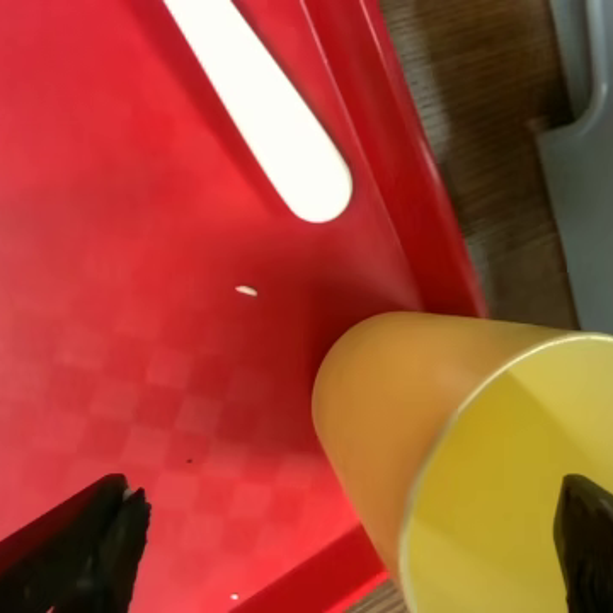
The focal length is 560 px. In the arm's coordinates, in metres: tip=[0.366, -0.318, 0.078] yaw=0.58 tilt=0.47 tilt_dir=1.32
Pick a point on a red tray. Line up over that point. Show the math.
Red tray: at (48, 215)
Spot straight below the gripper: (248, 377)
Offset right in the picture ≈ -0.054 m
Offset up in the picture ≈ 0.050 m
Picture right, in the arm's axes = (cos(yaw), sin(yaw)) = (cos(0.58), sin(0.58)) = (0.836, 0.548)
Picture up, in the arm's axes = (-sin(yaw), cos(yaw)) = (-0.548, 0.836)
Move = offset right × picture right + offset up × picture up = -0.054 × (0.836, 0.548) + 0.050 × (-0.548, 0.836) = (-0.073, 0.012) m
New position = tip + move = (0.366, -0.318) + (-0.073, 0.012) = (0.293, -0.306) m
Length of the move = √((-0.073)² + 0.012²) = 0.074 m
Lined up to begin with (within 0.02 m)? 0.074 ≥ 0.02, so no
